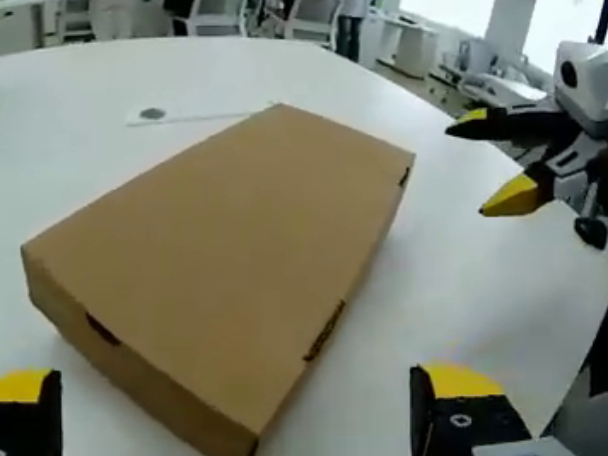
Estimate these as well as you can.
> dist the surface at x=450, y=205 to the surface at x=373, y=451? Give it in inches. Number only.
13.8
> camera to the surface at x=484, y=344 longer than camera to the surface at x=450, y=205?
No.
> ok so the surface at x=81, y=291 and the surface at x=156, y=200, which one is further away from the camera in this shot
surface at x=156, y=200
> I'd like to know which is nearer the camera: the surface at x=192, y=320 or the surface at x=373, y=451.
surface at x=192, y=320
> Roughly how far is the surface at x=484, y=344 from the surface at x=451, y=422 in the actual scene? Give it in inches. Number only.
10.2
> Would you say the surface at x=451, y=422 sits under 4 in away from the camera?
Yes.
